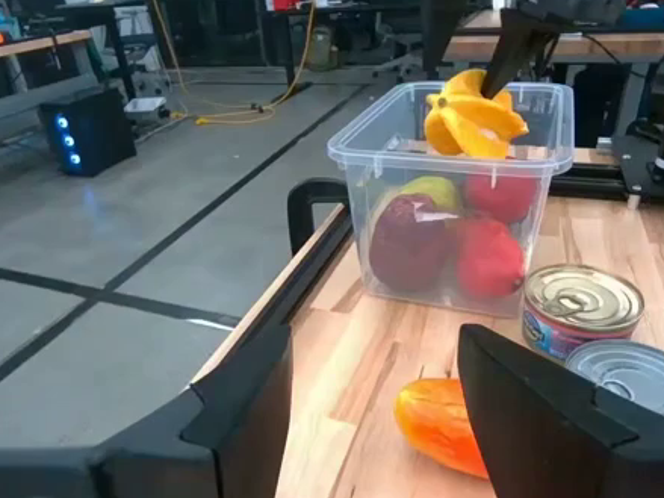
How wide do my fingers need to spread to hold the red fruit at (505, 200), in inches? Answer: 1.8 inches
